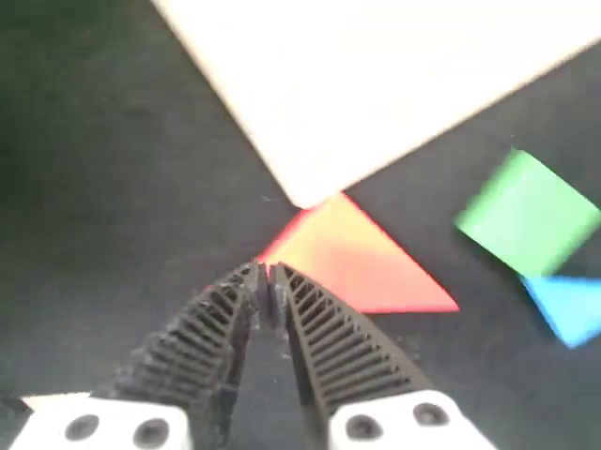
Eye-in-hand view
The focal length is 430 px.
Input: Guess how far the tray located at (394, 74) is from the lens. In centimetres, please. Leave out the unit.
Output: 14.5
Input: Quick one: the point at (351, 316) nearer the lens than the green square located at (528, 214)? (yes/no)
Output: yes
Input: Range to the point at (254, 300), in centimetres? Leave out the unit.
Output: 11.8
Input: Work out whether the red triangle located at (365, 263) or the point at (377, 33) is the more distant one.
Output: red triangle located at (365, 263)
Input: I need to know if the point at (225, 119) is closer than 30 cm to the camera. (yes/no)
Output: yes
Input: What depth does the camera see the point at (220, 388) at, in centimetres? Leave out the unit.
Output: 8.8
